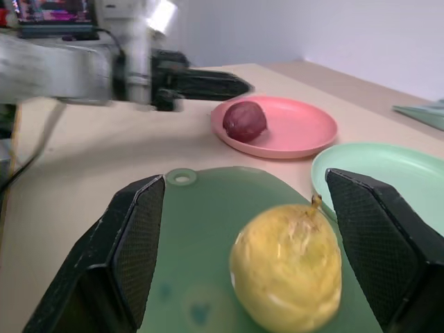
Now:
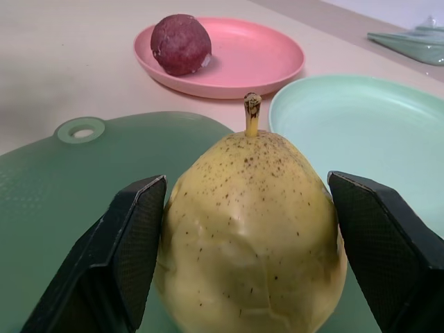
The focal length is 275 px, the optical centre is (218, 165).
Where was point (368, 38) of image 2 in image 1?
[394, 110]
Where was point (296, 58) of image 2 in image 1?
[331, 128]
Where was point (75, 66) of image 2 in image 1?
[168, 132]
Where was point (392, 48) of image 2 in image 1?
[415, 119]
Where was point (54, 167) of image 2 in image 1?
[168, 200]
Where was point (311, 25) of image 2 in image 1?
[344, 98]
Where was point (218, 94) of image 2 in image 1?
[273, 155]
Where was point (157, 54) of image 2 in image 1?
[229, 126]
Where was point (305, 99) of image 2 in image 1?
[338, 160]
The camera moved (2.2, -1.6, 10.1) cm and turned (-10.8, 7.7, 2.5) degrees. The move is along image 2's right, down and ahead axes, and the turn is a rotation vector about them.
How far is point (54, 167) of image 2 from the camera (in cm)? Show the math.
Same point in image 1: (168, 200)
Lens distortion: small
Without the rotation = (168, 200) rotated by (10.8, -7.7, -2.5) degrees = (130, 151)
Disparity in x = 130 - 54 = 76 px
Pixels from centre = 130 - 218 = -88 px
Depth = (focal length × move right - pixels from centre × move ahead) / disparity = (275 × 2.2 - (-88) × 10.1) / 76 = (605 - (-888.8)) / 76 = 1493.8 / 76 = 19.7 cm
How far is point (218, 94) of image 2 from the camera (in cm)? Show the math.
Same point in image 1: (273, 155)
Lens distortion: small
Without the rotation = (273, 155) rotated by (10.8, -7.7, -2.5) degrees = (235, 101)
Disparity in x = 235 - 218 = 17 px
Pixels from centre = 235 - 218 = 17 px
Depth = (focal length × move right - pixels from centre × move ahead) / disparity = (275 × 2.2 - 17 × 10.1) / 17 = (605 - 171.7) / 17 = 433.3 / 17 = 25.5 cm
